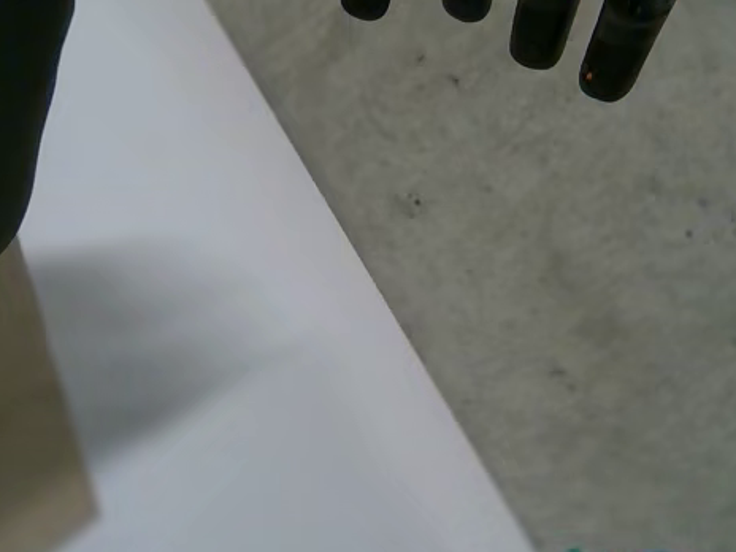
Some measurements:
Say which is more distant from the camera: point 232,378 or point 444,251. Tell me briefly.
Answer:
When point 232,378 and point 444,251 are compared by camera distance, the farther is point 444,251.
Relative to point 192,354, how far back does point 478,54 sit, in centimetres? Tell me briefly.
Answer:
Relative to point 192,354, point 478,54 is further back by 25.0 cm.
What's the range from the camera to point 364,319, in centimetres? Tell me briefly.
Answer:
From the viewpoint of this photo, point 364,319 is 53.9 cm away.
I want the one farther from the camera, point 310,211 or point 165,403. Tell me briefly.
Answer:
Comparing how far point 310,211 and point 165,403 are from the camera, the farther is point 310,211.
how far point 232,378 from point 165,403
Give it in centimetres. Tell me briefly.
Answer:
Point 232,378 and point 165,403 are 5.6 cm apart.
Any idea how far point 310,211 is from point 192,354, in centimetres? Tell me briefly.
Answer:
Measured in 3D, the distance from point 310,211 to point 192,354 is 27.3 cm.
